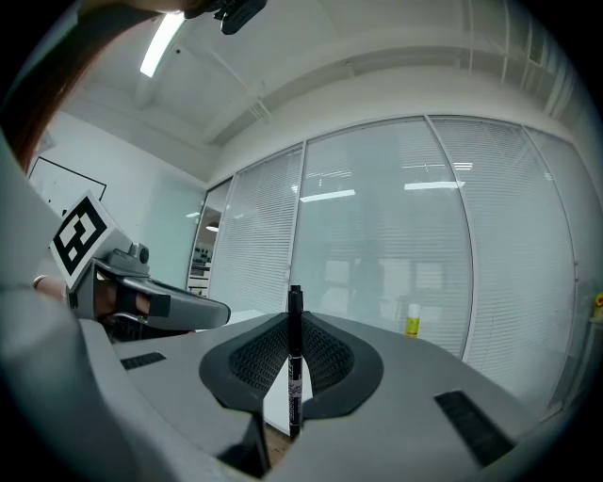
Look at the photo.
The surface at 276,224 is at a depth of 1.139 m.
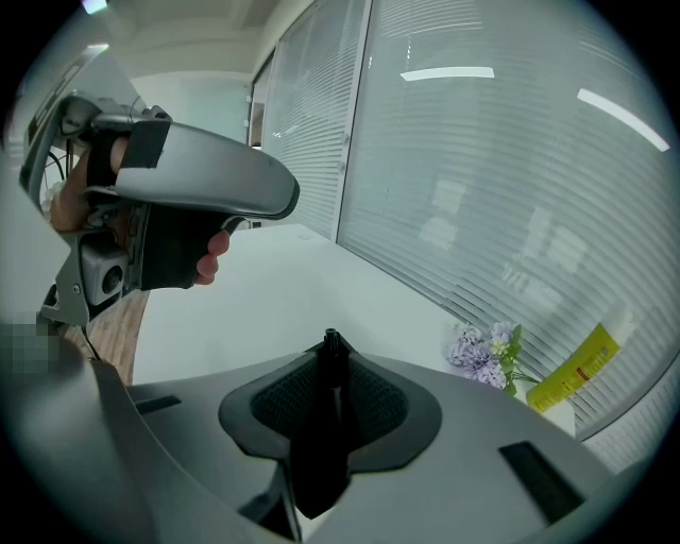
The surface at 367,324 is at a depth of 0.300 m.
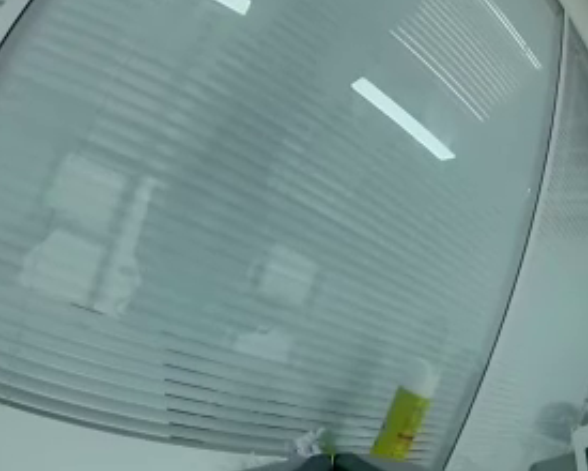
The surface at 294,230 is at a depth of 0.495 m.
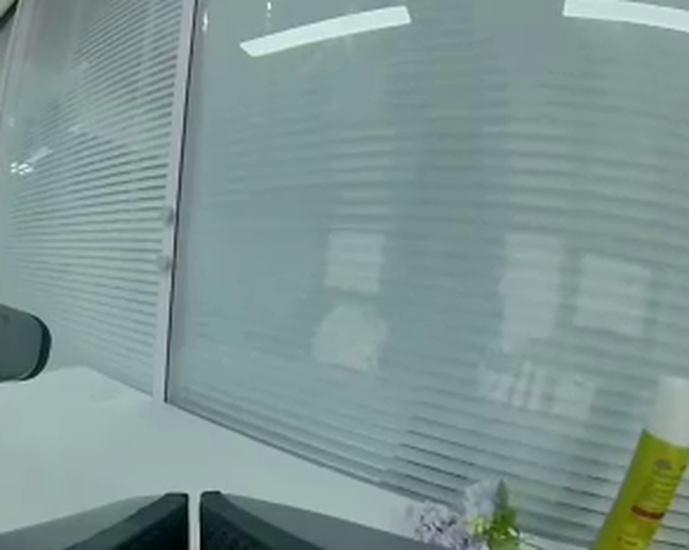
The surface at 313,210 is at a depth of 0.545 m.
